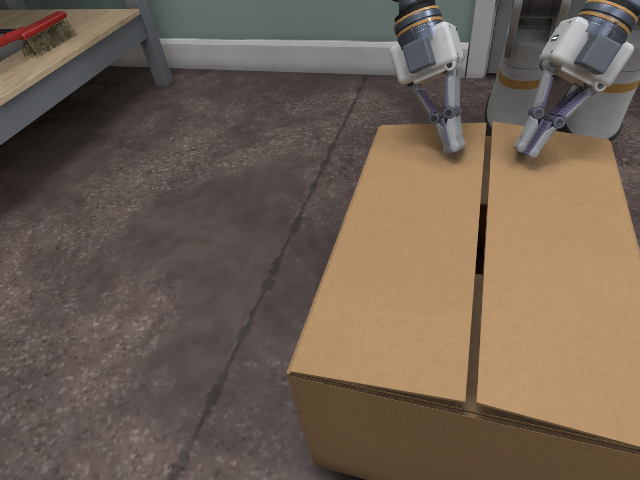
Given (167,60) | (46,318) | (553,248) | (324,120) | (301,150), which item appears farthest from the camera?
(167,60)

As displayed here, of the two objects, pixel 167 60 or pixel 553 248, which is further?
pixel 167 60

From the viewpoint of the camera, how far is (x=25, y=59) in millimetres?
1138

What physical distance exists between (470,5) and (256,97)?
658 mm

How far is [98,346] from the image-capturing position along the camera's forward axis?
789mm

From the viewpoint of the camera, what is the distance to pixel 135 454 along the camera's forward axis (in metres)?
0.648

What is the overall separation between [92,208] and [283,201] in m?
0.461

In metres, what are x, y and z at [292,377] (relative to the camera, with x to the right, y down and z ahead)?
(-0.027, 0.135, 0.446)

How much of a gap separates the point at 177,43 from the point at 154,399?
1275 mm

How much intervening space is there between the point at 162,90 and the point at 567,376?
1.467m

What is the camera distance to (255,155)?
1.170 m

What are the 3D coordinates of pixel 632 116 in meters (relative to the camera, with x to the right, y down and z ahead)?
(0.775, -0.306, 1.126)

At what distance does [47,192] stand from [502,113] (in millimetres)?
1109

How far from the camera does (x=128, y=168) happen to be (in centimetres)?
118.6

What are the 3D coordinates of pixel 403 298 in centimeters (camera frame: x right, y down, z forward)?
(8.8, 6.2, 47.8)

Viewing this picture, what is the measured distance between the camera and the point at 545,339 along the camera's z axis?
424 mm

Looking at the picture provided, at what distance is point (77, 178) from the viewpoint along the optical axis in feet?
3.858

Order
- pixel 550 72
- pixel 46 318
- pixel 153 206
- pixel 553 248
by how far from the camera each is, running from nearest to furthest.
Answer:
pixel 553 248, pixel 550 72, pixel 46 318, pixel 153 206

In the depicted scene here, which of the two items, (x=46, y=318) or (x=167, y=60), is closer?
(x=46, y=318)

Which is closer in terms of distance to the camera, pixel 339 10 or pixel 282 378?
pixel 282 378

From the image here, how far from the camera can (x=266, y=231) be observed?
95.8cm

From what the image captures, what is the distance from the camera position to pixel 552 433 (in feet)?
1.257

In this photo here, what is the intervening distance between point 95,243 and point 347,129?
67.8cm
